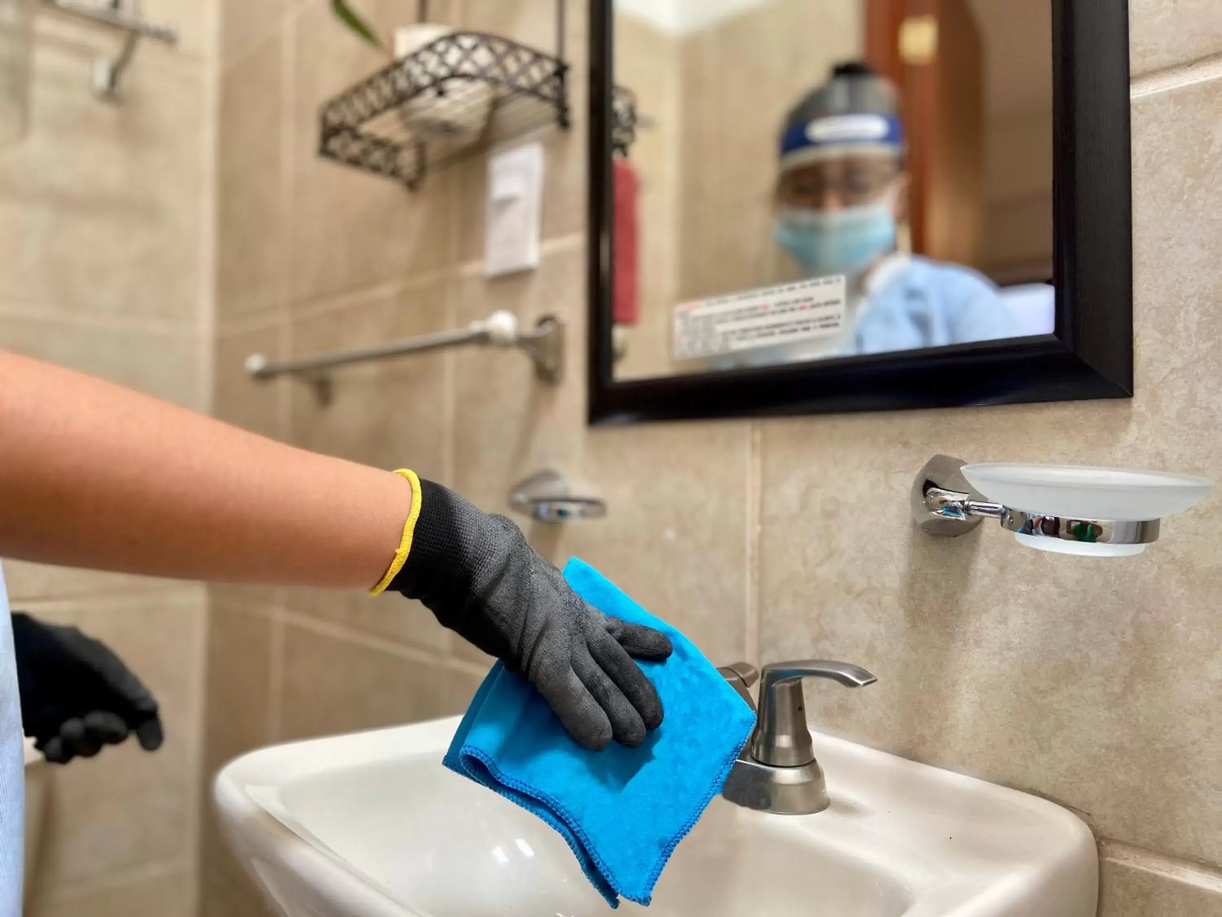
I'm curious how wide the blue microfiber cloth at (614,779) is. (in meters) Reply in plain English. From the image, the width of the blue microfiber cloth at (614,779) is estimated at 0.206 meters.
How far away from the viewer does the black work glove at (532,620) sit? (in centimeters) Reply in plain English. From the viewpoint of this photo, the black work glove at (532,620) is 66.9 centimeters away.
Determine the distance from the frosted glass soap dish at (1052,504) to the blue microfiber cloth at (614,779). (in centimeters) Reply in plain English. Measured point to point, the frosted glass soap dish at (1052,504) and the blue microfiber cloth at (614,779) are 30.5 centimeters apart.
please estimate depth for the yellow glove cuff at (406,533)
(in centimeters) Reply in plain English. The camera sees the yellow glove cuff at (406,533) at a depth of 64.2 centimeters.
